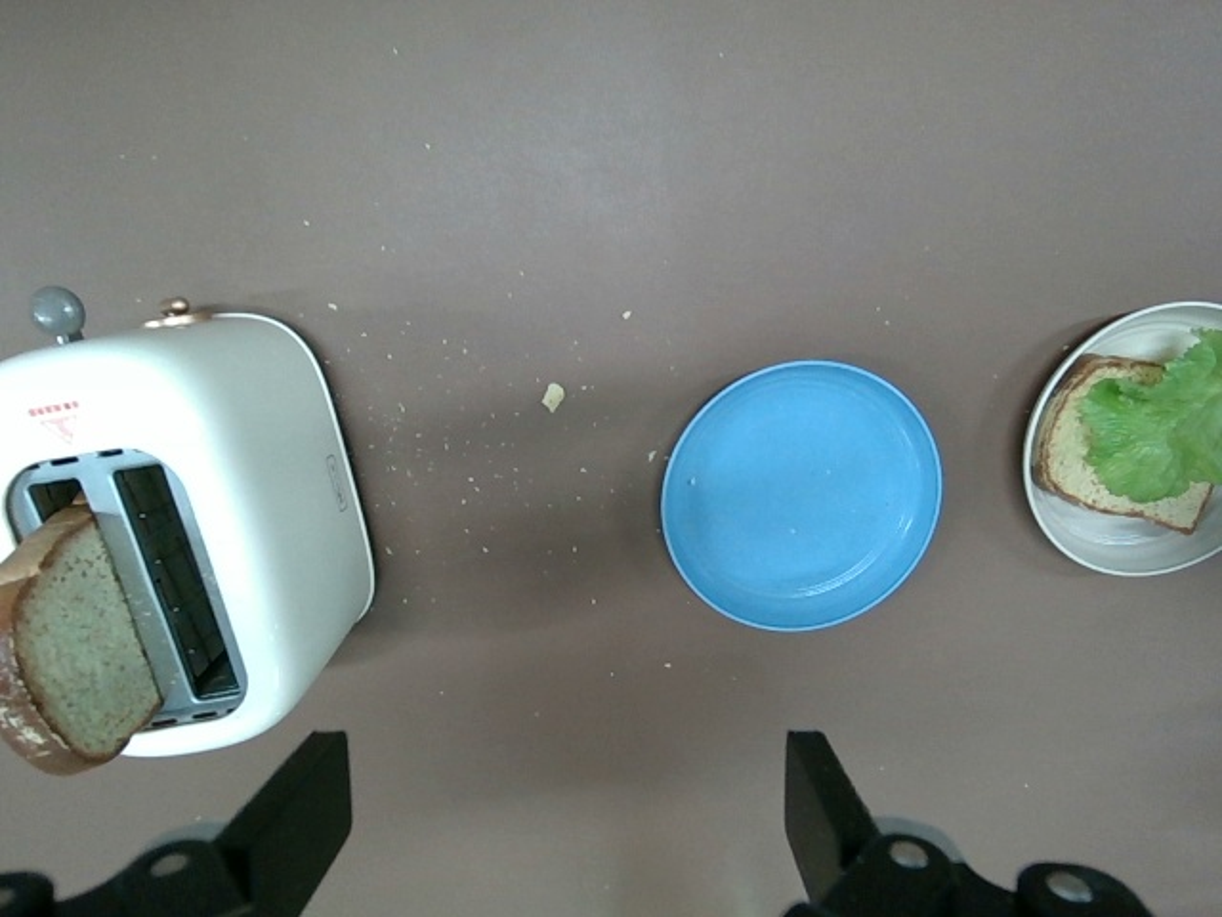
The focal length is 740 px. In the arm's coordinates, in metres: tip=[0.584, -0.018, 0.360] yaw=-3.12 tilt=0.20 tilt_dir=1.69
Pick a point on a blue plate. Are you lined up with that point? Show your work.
Blue plate: pixel (804, 478)
Spot straight below the gripper: (589, 404)
Error right in the picture ≈ 0.152 m
Error up in the picture ≈ -0.056 m
Picture right, in the arm's axes = (cos(yaw), sin(yaw)) = (cos(-3.12), sin(-3.12)) = (-1.000, -0.022)
Picture up, in the arm's axes = (-sin(yaw), cos(yaw)) = (0.022, -1.000)
Move = error right × picture right + error up × picture up = 0.152 × (-1.000, -0.022) + (-0.056) × (0.022, -1.000) = (-0.153, 0.053) m
Goal = tip + move = (0.584, -0.018) + (-0.153, 0.053) = (0.431, 0.035) m
Distance to move = √((-0.153)² + 0.053²) = 0.162 m
Lined up (within 0.02 m)? 0.162 ≥ 0.02, so no
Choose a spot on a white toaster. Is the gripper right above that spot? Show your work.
White toaster: pixel (193, 425)
Spot straight below the gripper: (589, 404)
Error right in the picture ≈ -0.185 m
Error up in the picture ≈ 0.029 m (as if seen from straight overhead; perspective puts the point's pixel below the landing spot)
Picture right, in the arm's axes = (cos(yaw), sin(yaw)) = (cos(-3.12), sin(-3.12)) = (-1.000, -0.022)
Picture up, in the arm's axes = (-sin(yaw), cos(yaw)) = (0.022, -1.000)
Move = error right × picture right + error up × picture up = -0.185 × (-1.000, -0.022) + 0.029 × (0.022, -1.000) = (0.186, -0.025) m
Goal = tip + move = (0.584, -0.018) + (0.186, -0.025) = (0.770, -0.043) m
Distance to move = √(0.186² + (-0.025)²) = 0.188 m
Lined up (within 0.02 m)? 0.188 ≥ 0.02, so no
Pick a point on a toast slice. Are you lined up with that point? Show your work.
Toast slice: pixel (79, 686)
Spot straight below the gripper: (589, 404)
Error right in the picture ≈ -0.232 m
Error up in the picture ≈ -0.079 m
Picture right, in the arm's axes = (cos(yaw), sin(yaw)) = (cos(-3.12), sin(-3.12)) = (-1.000, -0.022)
Picture up, in the arm's axes = (-sin(yaw), cos(yaw)) = (0.022, -1.000)
Move = error right × picture right + error up × picture up = -0.232 × (-1.000, -0.022) + (-0.079) × (0.022, -1.000) = (0.230, 0.084) m
Goal = tip + move = (0.584, -0.018) + (0.230, 0.084) = (0.814, 0.066) m
Distance to move = √(0.230² + 0.084²) = 0.245 m
Lined up (within 0.02 m)? 0.245 ≥ 0.02, so no
